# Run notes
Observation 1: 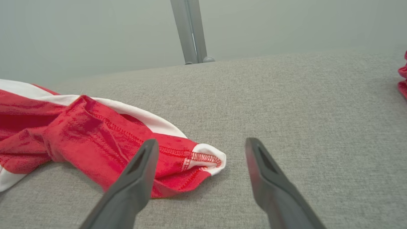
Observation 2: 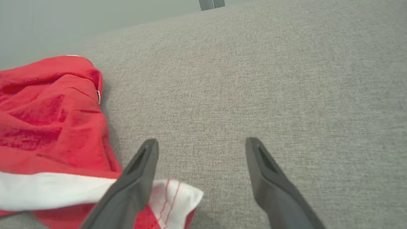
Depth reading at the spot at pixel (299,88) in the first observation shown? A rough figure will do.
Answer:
The depth is 25 cm.
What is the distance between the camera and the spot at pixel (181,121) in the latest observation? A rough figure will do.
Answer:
About 18 cm from the camera.
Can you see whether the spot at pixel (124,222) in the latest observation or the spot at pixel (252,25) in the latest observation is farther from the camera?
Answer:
The farther one is the spot at pixel (252,25) in the latest observation.
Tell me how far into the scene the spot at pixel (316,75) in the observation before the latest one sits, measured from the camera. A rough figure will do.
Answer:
About 26 cm.
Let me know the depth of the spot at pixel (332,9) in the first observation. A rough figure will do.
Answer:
Its depth is about 51 cm.
